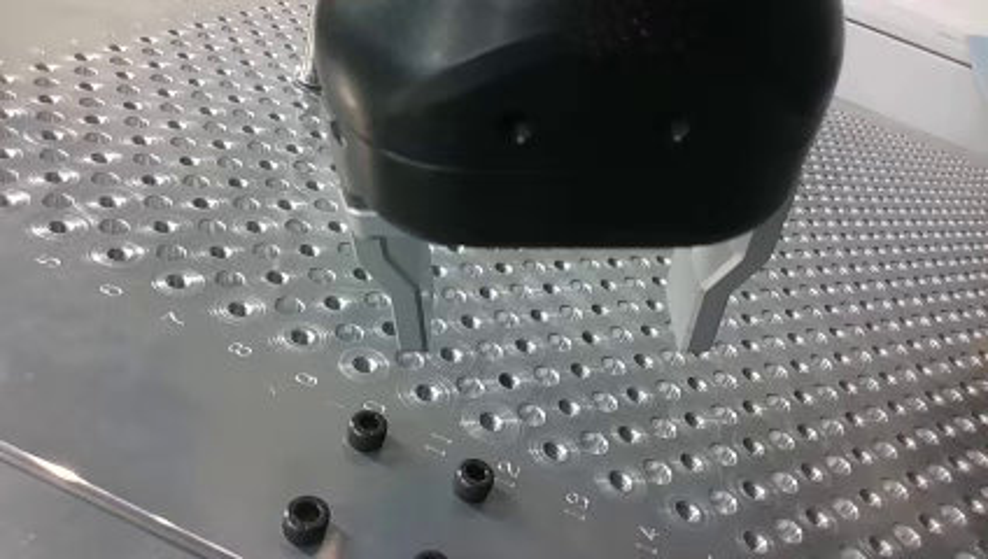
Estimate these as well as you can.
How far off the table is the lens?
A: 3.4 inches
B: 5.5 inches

B

